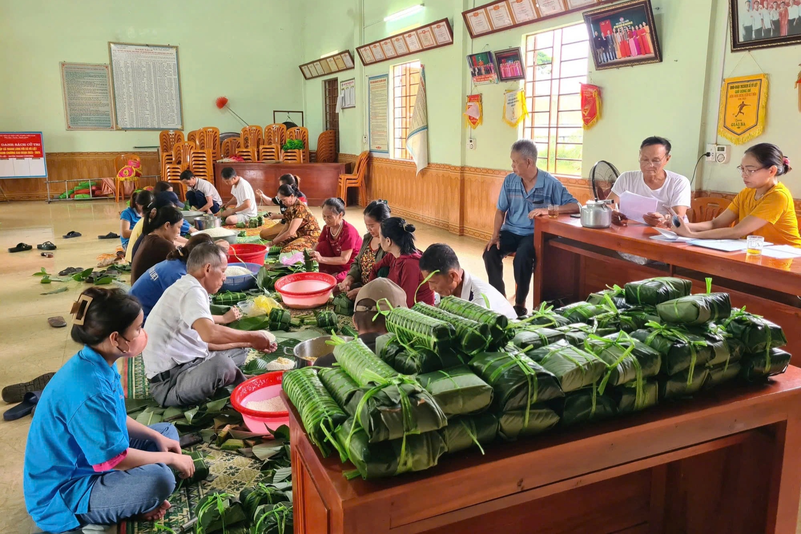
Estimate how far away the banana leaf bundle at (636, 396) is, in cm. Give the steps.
Opposite edges: (610, 395), (657, 382)
True size: about 12.3 cm
Size in pixels = sqrt((657 - 610)^2 + (395 - 382)^2) = 49 px
Focal length: about 580 px
Depth = focal length * true size / size in pixels = 580 * 12.3 / 49 = 145.6 cm
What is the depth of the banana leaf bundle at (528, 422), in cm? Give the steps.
Opposite edges: (498, 427), (559, 416)
True size: about 14.2 cm
Size in pixels = sqrt((559 - 498)^2 + (427 - 416)^2) = 62 px
Depth = focal length * true size / size in pixels = 580 * 14.2 / 62 = 132.8 cm
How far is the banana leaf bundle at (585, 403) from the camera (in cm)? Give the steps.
Opposite edges: (561, 413), (615, 403)
True size: about 13.2 cm
Size in pixels = sqrt((615 - 561)^2 + (413 - 403)^2) = 55 px
Depth = focal length * true size / size in pixels = 580 * 13.2 / 55 = 139.2 cm
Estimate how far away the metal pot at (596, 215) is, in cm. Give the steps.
Opposite edges: (579, 213), (611, 213)
True size: about 20.9 cm
Size in pixels = 611 - 579 = 32 px
Depth = focal length * true size / size in pixels = 580 * 20.9 / 32 = 378.8 cm
